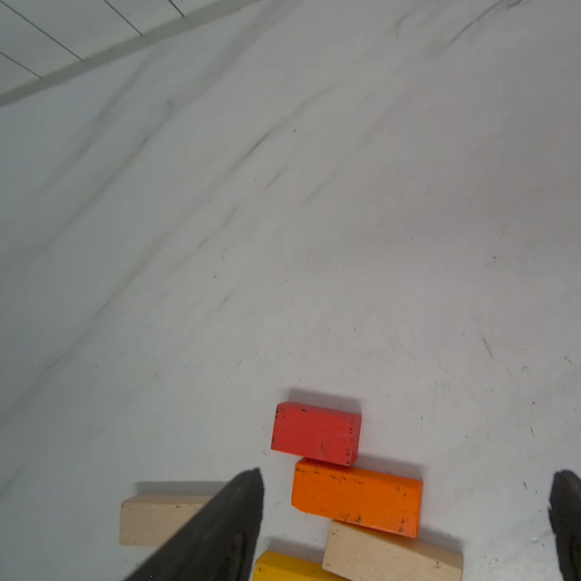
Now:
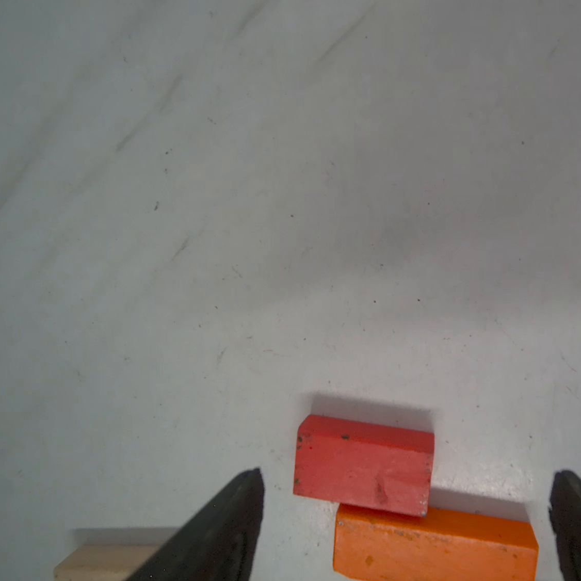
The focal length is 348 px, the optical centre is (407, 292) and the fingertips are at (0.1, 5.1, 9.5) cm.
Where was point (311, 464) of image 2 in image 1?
[283, 430]
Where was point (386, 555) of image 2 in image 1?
[324, 493]
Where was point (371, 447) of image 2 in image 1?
[322, 421]
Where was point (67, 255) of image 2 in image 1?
[163, 304]
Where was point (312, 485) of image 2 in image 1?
[283, 444]
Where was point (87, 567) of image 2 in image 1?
[142, 501]
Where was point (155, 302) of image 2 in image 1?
[206, 331]
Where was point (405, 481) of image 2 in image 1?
[338, 441]
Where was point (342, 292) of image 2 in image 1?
[311, 324]
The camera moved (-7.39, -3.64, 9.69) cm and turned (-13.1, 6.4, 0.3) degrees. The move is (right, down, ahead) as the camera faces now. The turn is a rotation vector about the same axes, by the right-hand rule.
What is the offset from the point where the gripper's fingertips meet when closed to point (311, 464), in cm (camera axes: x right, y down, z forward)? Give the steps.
In image 1: (283, 430)
Lens distortion: small
Corrected for the turn = (283, 430) rotated by (13.1, -6.4, -0.3) degrees = (247, 349)
Parallax in y = 349 − 464 = -115 px
Pixels from centre = 349 − 292 = 57 px
Depth = (focal length × move down − pixels from centre × move ahead) ÷ parallax = (348 × (-3.64) − 57 × 9.69) ÷ (-115) = (-1266.72 − 552.33) ÷ (-115) = -1819.05 ÷ (-115) = 15.8 cm
Right of the camera ≈ -4.4 cm
Down from the camera ≈ 7.3 cm
From the fingertips = (right, down, depth) − fingertips = (-4.4, 7.3, 15.8) − (0.1, 5.1, 9.5) = (-4.5, 2.2, 6.3) cm
Between the fingers? no
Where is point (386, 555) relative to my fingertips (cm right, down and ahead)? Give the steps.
In image 1: (324, 493)
Lens distortion: small
Corrected for the turn = (324, 493) rotated by (13.1, -6.4, -0.3) degrees = (293, 403)
Parallax in y = 403 − 555 = -152 px
Pixels from centre = 403 − 292 = 111 px
Depth = (focal length × move down − pixels from centre × move ahead) ÷ parallax = (348 × (-3.64) − 111 × 9.69) ÷ (-152) = (-1266.72 − 1075.59) ÷ (-152) = -2342.31 ÷ (-152) = 15.4 cm
Right of the camera ≈ -0.9 cm
Down from the camera ≈ 10.9 cm
From the fingertips = (right, down, depth) − fingertips = (-0.9, 10.9, 15.4) − (0.1, 5.1, 9.5) = (-1.0, 5.8, 5.9) cm
Between the fingers? no
